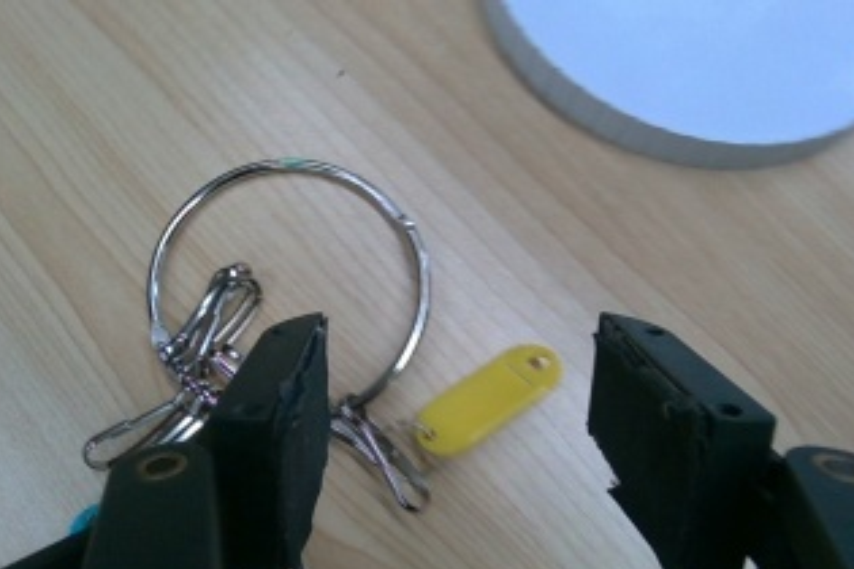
<question>Whats the length of the yellow tag @ 489,399
A) 4.8 cm
B) 9.8 cm
C) 2.4 cm</question>
<answer>A)</answer>
